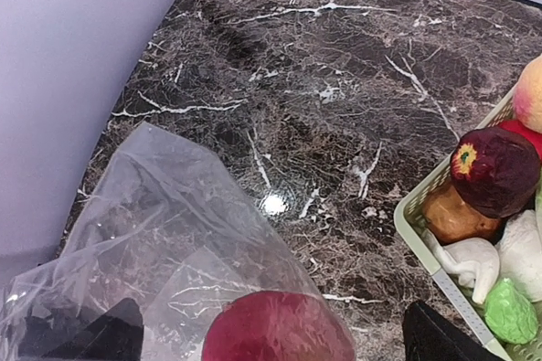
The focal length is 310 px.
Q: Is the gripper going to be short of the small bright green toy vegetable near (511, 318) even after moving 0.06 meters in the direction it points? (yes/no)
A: No.
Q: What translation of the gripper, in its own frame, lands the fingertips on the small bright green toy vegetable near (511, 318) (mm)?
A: You'd move 177 millimeters to the right, 88 millimeters down and 38 millimeters forward.
